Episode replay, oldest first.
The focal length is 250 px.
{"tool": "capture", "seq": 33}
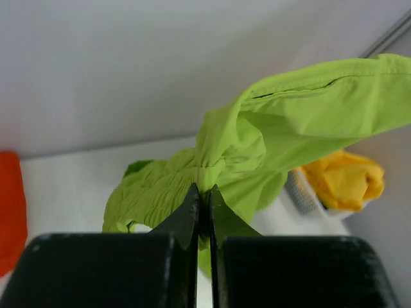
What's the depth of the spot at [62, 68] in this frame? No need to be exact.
Approx. 427 millimetres

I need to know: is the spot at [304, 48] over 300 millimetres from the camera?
Yes

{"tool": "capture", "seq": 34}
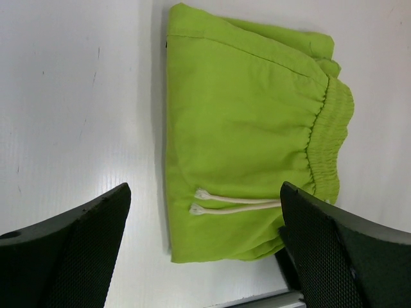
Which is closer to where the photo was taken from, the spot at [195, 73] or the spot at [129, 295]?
The spot at [195, 73]

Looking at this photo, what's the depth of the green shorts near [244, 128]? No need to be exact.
Approx. 287 millimetres

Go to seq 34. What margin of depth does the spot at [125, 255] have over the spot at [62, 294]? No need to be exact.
Approx. 215 millimetres

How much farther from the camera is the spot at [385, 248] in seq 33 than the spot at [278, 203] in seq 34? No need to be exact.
501 millimetres

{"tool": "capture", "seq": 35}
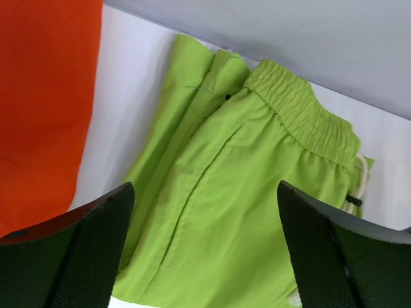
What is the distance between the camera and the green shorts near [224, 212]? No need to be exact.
Approx. 263 millimetres

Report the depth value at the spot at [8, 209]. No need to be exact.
Approx. 169 millimetres

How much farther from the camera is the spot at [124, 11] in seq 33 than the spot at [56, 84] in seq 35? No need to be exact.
177 millimetres

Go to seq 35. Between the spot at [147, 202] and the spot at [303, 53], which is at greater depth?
The spot at [303, 53]

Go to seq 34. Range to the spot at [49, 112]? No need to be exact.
Approx. 241 millimetres

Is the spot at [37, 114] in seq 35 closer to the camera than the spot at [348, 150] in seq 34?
Yes

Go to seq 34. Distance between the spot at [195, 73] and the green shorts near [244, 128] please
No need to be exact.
Approx. 82 millimetres

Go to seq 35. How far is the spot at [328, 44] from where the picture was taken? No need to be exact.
Approx. 289 millimetres

